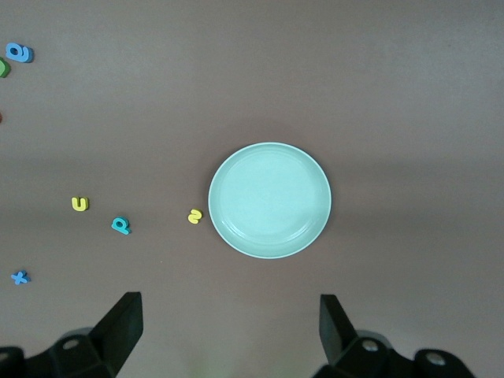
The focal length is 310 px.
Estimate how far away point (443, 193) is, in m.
0.505
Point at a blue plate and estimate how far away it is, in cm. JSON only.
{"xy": [270, 193], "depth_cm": 51.0}
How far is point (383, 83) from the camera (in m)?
0.457
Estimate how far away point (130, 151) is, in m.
0.498
